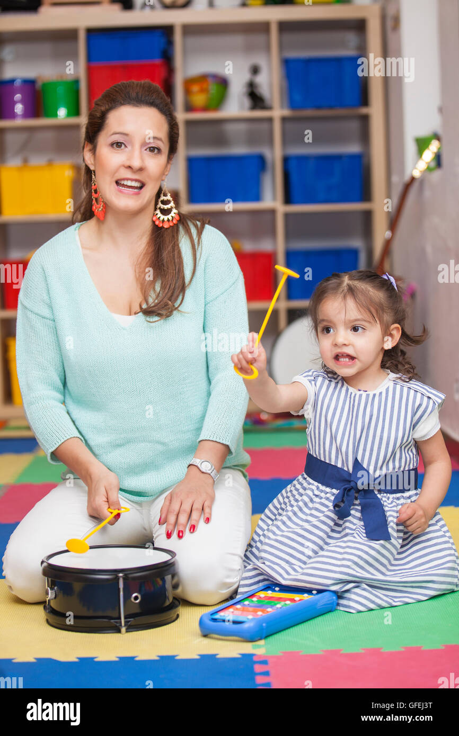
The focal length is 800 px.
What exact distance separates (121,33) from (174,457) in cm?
266

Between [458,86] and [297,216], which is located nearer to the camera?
[458,86]

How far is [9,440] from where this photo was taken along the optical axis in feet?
10.8

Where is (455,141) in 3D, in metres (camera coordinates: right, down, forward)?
(0.73, -0.73, 2.56)

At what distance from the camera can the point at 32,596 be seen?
1.39 m

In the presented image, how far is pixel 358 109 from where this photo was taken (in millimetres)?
3582

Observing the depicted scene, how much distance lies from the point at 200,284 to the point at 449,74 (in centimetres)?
157

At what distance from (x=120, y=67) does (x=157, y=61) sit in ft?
0.59

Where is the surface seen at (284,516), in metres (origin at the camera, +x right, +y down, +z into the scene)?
(0.10, 0.27, 1.46)

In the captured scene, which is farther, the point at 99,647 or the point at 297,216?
the point at 297,216

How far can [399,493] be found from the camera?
1430mm

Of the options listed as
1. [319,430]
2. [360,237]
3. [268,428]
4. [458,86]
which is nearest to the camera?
[319,430]

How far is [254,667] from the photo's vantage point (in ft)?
3.59

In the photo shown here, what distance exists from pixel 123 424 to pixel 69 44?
2.96 m

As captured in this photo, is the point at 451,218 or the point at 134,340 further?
the point at 451,218

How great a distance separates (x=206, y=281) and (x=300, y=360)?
1.79 metres

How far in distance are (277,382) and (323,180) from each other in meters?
0.97

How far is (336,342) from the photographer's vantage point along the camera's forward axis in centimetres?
140

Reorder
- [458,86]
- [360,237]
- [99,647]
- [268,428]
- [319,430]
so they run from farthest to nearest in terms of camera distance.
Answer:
[360,237] → [268,428] → [458,86] → [319,430] → [99,647]

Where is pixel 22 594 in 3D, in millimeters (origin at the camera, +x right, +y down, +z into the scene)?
(-360, 395, 1386)

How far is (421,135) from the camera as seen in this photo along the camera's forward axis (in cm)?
322

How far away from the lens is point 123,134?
1472 mm

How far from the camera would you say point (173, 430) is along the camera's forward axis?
1.50 meters
